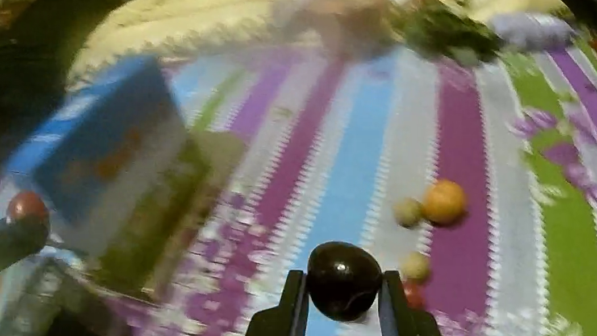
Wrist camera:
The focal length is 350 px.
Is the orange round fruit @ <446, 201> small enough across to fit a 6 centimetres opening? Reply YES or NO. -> YES
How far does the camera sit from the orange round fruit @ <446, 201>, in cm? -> Somewhere near 31.0 centimetres.
